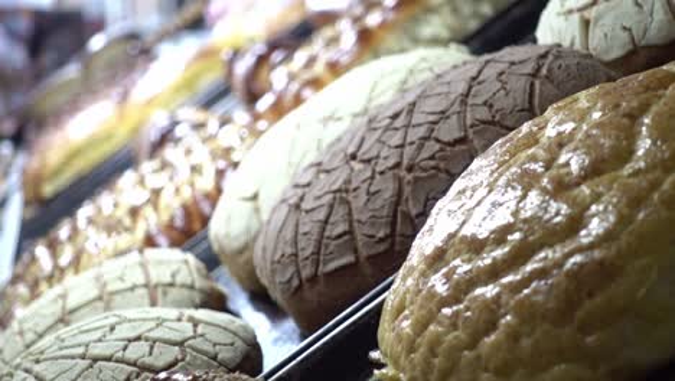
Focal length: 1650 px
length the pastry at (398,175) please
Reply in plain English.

0.115 metres end to end.

